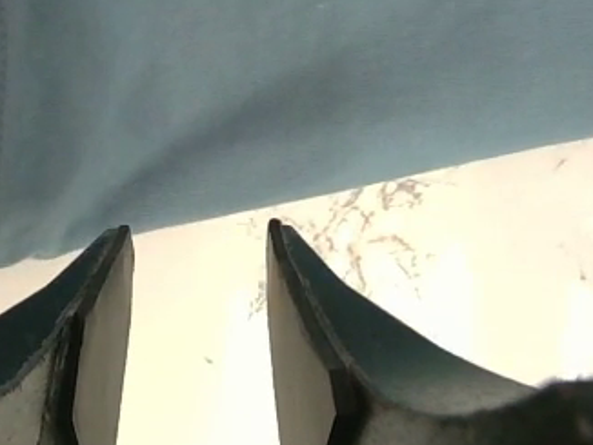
Operator: From this vantage point, how far off is point x=366, y=365? I need it in meters.
Robot: Somewhere near 0.083 m.
Operator: What's the range from the camera to point x=377, y=222? I need it in meters.
Robot: Somewhere near 0.226 m.
Operator: Which sits further from the lens, point x=210, y=442 or point x=268, y=59?
Robot: It's point x=210, y=442.
Operator: 0.074 m — is point x=315, y=289 closer than that to the camera?
Robot: No
Operator: How far does the camera sit from point x=255, y=148? I need it in meters.
Robot: Somewhere near 0.195 m.
Operator: Estimate depth: point x=399, y=73. I need it in meters.
Robot: It's roughly 0.200 m from the lens.
